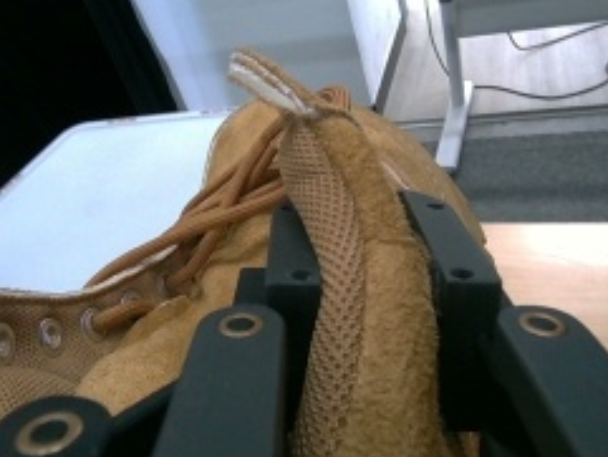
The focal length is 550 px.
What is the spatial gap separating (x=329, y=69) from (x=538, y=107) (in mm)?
685

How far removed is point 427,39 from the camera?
224.8cm

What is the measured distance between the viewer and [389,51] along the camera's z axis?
2.085 meters

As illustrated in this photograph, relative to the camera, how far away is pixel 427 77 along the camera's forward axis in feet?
6.651

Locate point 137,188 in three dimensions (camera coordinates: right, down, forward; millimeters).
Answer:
(-128, -31, 424)

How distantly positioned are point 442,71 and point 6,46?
1.444m

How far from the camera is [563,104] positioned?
5.567 feet

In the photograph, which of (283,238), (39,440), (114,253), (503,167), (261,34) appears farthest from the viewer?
(261,34)

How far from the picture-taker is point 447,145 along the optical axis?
164.5 centimetres

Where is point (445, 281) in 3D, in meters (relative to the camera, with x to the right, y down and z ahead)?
(0.020, 0.007, 0.077)

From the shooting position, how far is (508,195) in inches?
57.75

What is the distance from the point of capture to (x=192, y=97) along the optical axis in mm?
2038

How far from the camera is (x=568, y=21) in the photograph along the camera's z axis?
1556mm

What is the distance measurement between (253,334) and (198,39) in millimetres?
1935

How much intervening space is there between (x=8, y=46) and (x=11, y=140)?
0.830 ft

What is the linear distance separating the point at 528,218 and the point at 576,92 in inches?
24.19

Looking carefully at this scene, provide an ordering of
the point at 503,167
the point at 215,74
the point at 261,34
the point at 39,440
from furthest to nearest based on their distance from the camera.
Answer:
the point at 215,74
the point at 261,34
the point at 503,167
the point at 39,440

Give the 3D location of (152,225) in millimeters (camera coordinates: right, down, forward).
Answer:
(-104, -2, 380)

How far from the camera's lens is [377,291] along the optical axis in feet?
0.257

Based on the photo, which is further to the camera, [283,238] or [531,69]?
[531,69]

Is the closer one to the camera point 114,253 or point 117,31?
point 114,253

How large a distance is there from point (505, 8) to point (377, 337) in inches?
68.72
